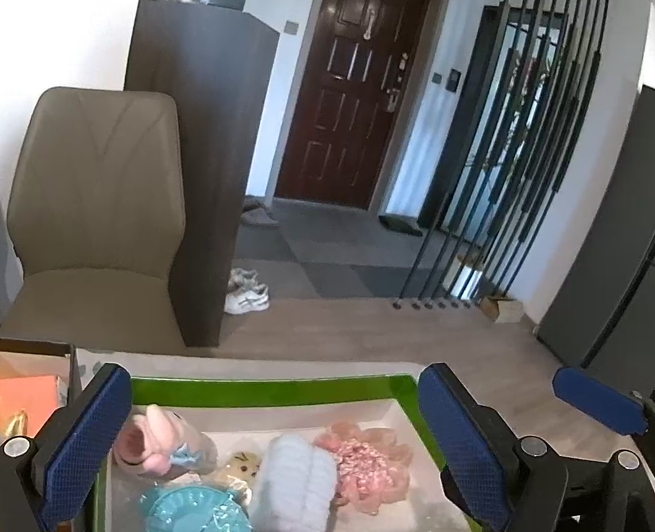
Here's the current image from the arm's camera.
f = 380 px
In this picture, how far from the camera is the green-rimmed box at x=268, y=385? 29.2 cm
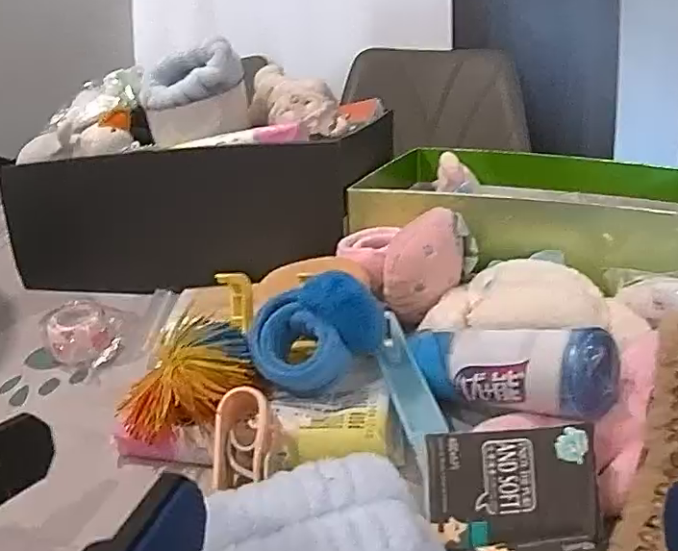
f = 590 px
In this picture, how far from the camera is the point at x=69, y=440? 27.5 cm
